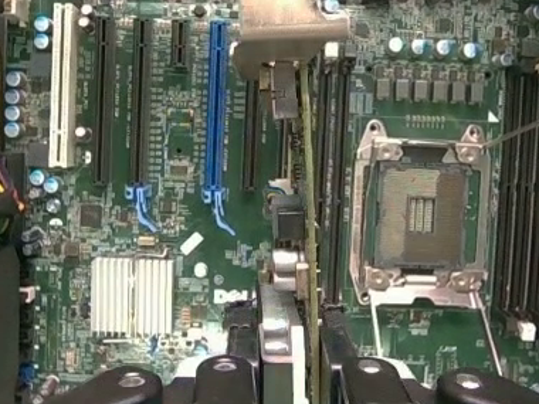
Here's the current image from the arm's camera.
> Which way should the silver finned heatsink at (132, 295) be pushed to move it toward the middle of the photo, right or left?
Right.
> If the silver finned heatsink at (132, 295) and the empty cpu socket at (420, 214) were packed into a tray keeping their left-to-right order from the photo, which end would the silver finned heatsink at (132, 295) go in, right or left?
Left.
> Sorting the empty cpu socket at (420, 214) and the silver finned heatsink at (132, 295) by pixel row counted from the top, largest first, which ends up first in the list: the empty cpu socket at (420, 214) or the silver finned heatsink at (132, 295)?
The silver finned heatsink.
